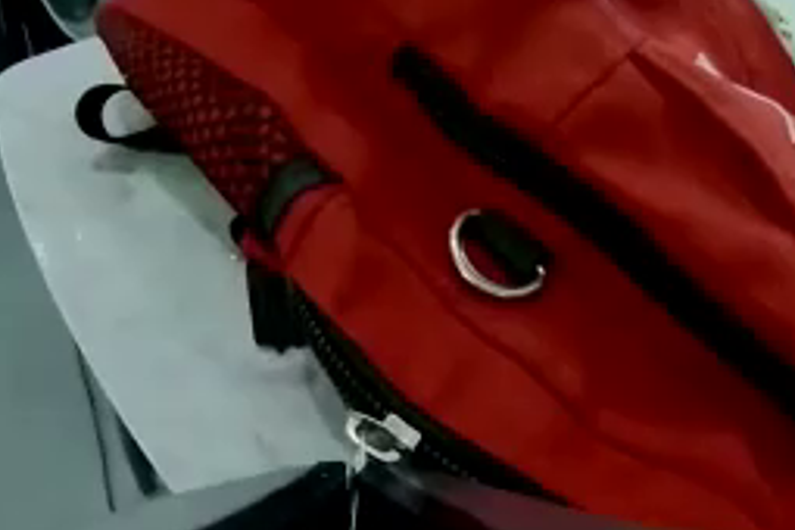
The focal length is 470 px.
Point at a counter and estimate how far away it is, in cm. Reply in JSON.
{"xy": [141, 332], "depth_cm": 14.1}
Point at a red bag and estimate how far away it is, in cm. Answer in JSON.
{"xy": [656, 163], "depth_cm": 11.8}
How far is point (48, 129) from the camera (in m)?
0.210
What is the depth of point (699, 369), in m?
0.117
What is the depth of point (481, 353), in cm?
12.2
